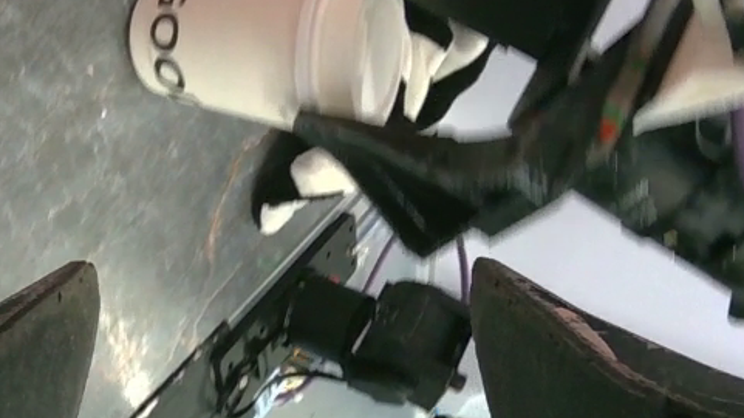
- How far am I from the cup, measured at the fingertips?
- 6.1 inches
